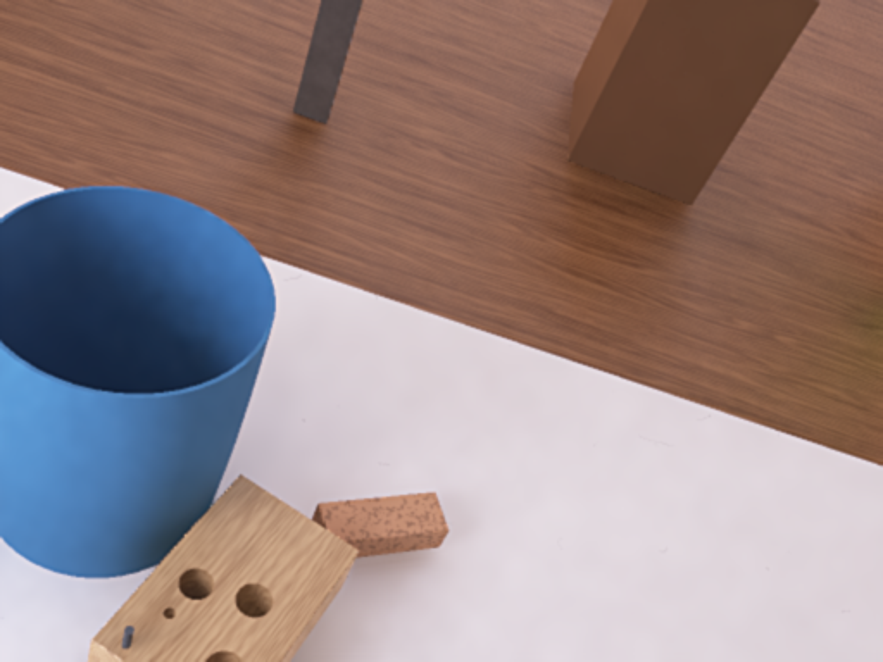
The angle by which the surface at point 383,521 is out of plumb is 90°.
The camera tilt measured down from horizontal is 43°.
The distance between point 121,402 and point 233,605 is 13.2 cm.
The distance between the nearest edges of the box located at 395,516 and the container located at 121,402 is 5.6 cm.
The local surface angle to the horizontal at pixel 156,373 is 86°.
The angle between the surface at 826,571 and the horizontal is 0°.
